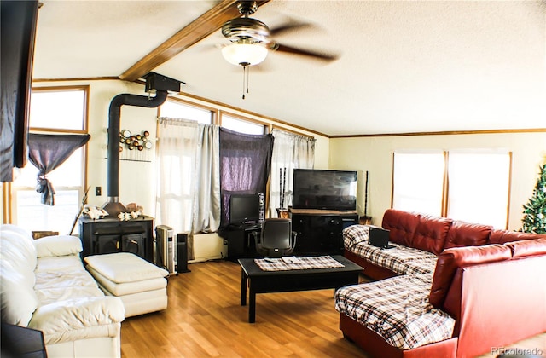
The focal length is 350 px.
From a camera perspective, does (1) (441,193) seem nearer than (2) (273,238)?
No

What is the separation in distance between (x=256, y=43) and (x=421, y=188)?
4197 mm

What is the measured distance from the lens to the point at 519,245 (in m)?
2.99

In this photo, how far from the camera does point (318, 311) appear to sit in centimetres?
376

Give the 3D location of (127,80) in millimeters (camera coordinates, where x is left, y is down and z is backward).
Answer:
(1976, -1339, -4789)

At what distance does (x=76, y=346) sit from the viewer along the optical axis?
235cm

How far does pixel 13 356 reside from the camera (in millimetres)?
1568

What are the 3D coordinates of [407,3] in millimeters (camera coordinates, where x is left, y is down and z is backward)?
(-866, -1130, -2271)

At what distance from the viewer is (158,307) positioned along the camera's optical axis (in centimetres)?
352

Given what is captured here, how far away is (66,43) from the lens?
10.3 ft

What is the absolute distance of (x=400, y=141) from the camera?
589 cm

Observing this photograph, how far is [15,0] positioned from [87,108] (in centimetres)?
387

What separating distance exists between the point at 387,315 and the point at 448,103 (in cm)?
267

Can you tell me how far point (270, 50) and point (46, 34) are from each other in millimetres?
1855

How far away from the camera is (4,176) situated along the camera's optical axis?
1.19 meters

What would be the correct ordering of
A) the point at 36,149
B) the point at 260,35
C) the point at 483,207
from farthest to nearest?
the point at 483,207, the point at 36,149, the point at 260,35

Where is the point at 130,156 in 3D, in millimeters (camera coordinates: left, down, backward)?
(1963, -312, -4871)

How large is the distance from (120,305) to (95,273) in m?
1.44

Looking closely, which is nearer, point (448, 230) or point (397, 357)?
point (397, 357)

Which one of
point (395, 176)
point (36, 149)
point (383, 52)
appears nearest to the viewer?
point (383, 52)

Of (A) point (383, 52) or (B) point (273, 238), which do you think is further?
(B) point (273, 238)

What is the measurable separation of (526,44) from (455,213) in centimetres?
311

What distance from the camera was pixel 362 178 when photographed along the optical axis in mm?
6547
